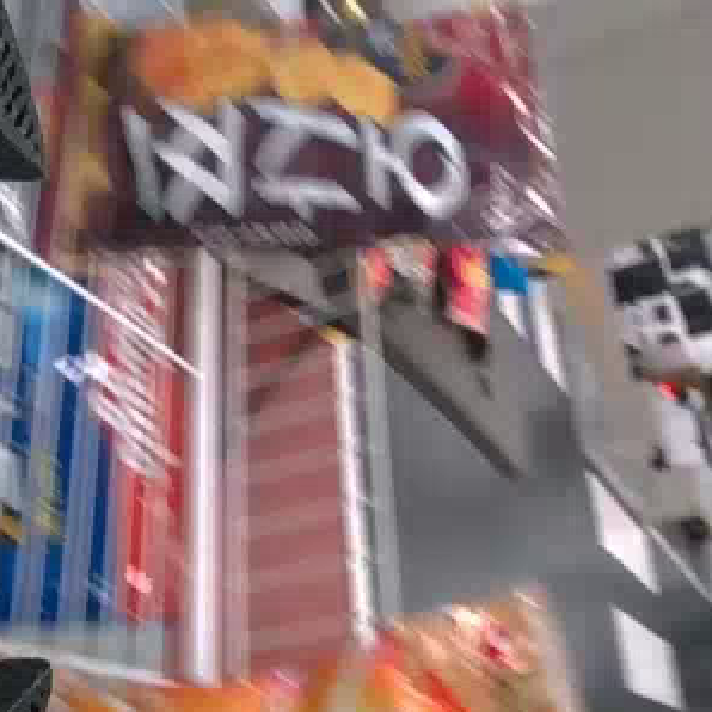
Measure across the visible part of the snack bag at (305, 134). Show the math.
Physical size ≈ 23.7 cm
Endpoints: (60, 141), (548, 129)
Apparent size = √((548 − 60)² + (141 − 129)²) = 488 px
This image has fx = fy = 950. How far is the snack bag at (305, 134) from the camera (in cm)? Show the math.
Depth = focal length × physical size ÷ apparent size = 950 × 23.7 ÷ 488 = 46.1 cm
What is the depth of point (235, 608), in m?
0.445
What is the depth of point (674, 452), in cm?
731.7
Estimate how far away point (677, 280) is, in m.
7.702
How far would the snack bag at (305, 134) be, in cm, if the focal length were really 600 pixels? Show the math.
Depth = focal length × physical size ÷ apparent size = 600 × 23.7 ÷ 488 = 29.1 cm
